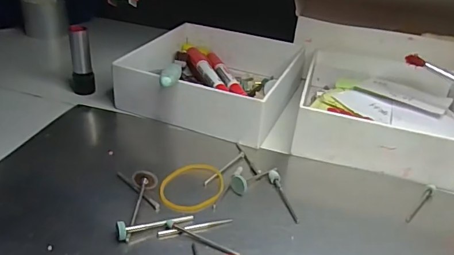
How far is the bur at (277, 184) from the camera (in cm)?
26.1
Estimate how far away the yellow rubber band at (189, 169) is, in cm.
26.3
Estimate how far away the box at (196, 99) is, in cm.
37.8
